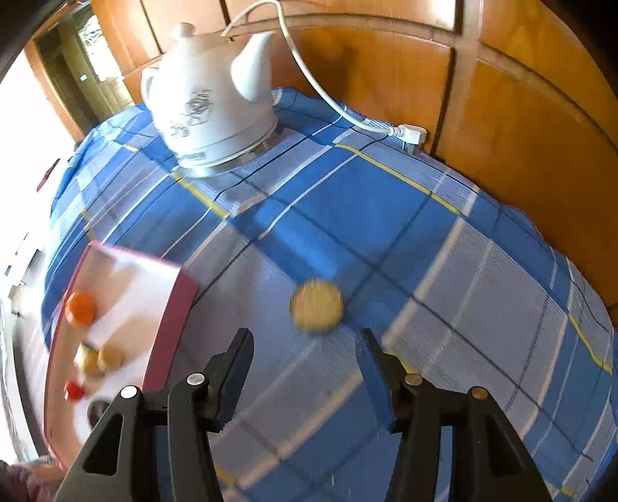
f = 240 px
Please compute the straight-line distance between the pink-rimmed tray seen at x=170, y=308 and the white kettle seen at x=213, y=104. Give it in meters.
I get 0.197 meters.
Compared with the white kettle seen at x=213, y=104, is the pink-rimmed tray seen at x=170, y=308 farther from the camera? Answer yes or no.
no
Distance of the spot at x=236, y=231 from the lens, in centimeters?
Close to 20.8 centimeters.
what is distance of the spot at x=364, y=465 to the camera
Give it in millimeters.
I'd say 122 millimeters.
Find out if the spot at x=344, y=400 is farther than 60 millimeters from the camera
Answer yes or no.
yes
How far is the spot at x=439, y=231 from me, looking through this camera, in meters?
It's roughly 0.191 meters from the lens.
